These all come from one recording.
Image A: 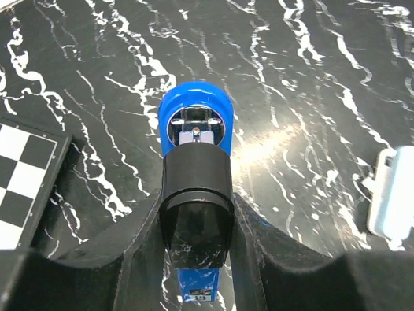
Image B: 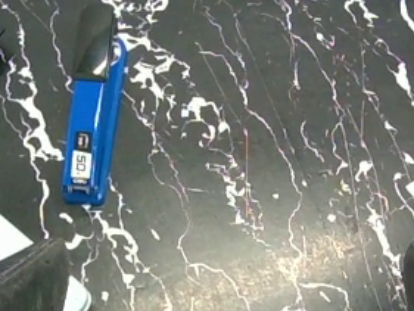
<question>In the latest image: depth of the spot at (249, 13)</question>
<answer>536 mm</answer>
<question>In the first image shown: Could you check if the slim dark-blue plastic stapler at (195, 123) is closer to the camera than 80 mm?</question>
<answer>No</answer>
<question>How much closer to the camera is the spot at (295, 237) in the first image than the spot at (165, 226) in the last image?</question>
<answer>83 mm</answer>
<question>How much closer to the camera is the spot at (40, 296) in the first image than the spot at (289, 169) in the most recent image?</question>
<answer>450 mm</answer>
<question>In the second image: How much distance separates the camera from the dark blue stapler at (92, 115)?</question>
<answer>436 mm</answer>
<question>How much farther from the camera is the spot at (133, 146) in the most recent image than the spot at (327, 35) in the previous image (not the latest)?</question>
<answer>65 mm</answer>
